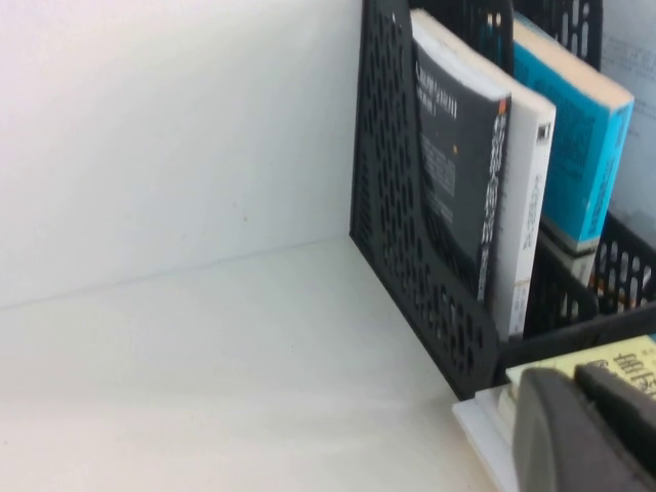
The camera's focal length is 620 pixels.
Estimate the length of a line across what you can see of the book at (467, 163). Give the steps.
Real size ≈ 16.7 cm
Endpoints: (461, 58), (475, 297)
Size in pixels = sqrt((475 - 461)^2 + (297 - 58)^2) = 239 px
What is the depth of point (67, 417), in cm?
48.8
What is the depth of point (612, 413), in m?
0.09
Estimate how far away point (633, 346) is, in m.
0.44
